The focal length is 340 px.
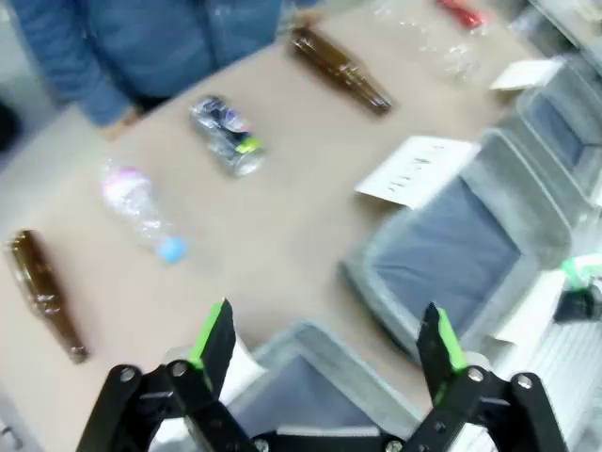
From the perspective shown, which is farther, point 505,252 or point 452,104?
point 452,104

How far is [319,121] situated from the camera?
48.4 centimetres

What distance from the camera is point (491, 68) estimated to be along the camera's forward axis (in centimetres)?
56.0

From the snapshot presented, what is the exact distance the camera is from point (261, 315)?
1.333 feet

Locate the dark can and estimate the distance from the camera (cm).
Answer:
(226,137), 41.9 cm

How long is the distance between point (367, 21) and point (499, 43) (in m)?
0.32

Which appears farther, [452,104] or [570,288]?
[570,288]

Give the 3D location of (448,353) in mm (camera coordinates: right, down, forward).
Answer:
(51, 42, 105)

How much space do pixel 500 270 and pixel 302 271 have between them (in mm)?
299

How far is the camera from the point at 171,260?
38.4cm

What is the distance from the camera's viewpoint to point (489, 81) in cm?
54.9

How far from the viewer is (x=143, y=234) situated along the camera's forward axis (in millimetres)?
376

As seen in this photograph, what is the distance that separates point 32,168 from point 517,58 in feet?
6.71

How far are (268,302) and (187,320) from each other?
0.338ft

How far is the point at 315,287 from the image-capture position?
42.3 cm

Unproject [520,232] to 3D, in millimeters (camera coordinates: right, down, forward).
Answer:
(341, 2, 454)

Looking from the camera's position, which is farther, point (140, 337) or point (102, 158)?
point (102, 158)

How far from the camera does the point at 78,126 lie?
1.45 metres
